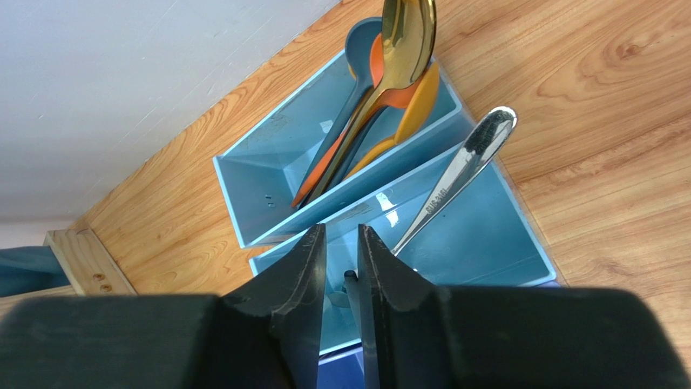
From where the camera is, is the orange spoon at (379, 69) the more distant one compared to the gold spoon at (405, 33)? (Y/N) Y
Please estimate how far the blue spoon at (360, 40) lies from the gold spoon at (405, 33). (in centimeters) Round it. 4cm
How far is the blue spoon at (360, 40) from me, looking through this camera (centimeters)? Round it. 19cm
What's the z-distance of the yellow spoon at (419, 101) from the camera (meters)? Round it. 0.16m
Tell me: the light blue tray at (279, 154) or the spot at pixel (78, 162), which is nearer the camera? The light blue tray at (279, 154)
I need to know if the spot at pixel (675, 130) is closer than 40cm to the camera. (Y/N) Y
